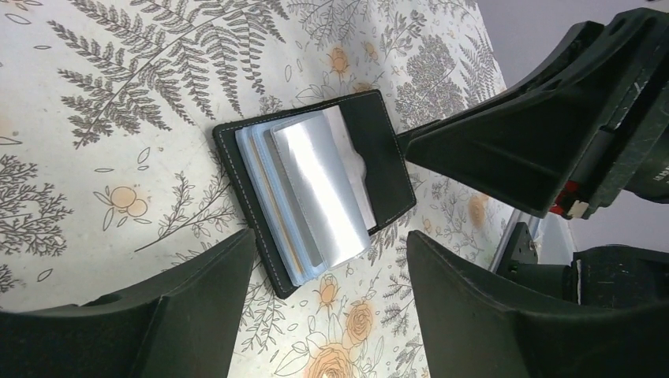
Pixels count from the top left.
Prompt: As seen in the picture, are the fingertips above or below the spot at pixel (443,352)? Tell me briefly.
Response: The fingertips appear above the spot at pixel (443,352) in the picture.

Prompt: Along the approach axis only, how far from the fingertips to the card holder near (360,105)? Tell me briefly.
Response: 13.8 centimetres.

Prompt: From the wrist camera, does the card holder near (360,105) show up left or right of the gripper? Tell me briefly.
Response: It's right for the card holder near (360,105).

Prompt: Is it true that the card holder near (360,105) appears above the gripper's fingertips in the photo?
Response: Yes.

